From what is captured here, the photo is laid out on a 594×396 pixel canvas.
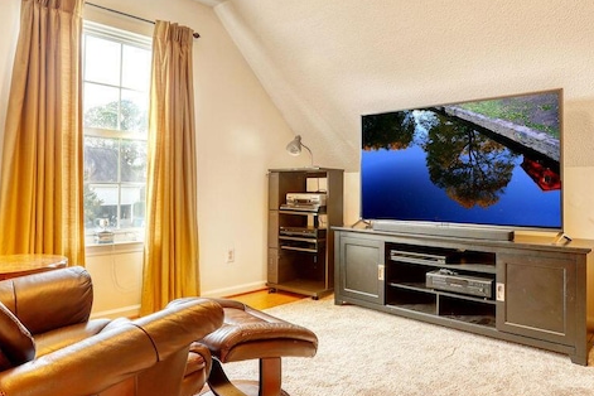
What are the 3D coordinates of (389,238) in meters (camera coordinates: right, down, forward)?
(0.70, 0.31, 3.25)

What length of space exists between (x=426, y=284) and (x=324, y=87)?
1.89 meters

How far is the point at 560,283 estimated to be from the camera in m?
2.42

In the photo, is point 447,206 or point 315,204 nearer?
point 447,206

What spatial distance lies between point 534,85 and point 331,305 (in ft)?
7.37

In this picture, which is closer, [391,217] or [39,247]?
[39,247]

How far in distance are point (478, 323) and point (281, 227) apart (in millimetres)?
1936

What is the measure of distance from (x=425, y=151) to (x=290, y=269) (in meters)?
1.81

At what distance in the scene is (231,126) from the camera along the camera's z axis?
394 centimetres

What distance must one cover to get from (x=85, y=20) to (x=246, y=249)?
224cm

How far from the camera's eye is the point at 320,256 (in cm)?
416

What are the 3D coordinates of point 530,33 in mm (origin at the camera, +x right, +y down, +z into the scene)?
(1444, -1018, 2544)

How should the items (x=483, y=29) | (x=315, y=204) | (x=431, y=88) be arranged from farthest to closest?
1. (x=315, y=204)
2. (x=431, y=88)
3. (x=483, y=29)

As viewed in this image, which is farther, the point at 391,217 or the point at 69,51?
the point at 391,217

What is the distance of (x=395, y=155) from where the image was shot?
10.9 ft

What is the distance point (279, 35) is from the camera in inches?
142

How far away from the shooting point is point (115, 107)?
3318mm

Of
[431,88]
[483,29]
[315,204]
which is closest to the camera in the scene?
[483,29]

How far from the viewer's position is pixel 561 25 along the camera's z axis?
241 centimetres

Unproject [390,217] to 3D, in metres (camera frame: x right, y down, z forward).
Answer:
(0.74, 0.15, 3.40)

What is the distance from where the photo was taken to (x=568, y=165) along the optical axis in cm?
297

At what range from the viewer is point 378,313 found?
334 centimetres

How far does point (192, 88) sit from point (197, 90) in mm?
160
